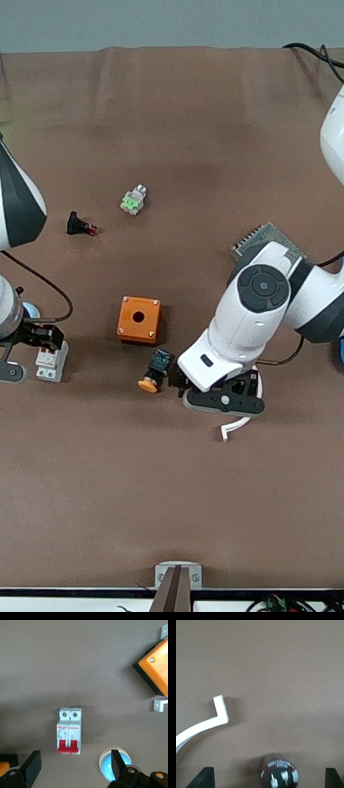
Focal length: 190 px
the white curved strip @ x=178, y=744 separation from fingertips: 8 cm
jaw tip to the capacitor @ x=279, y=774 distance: 3 cm
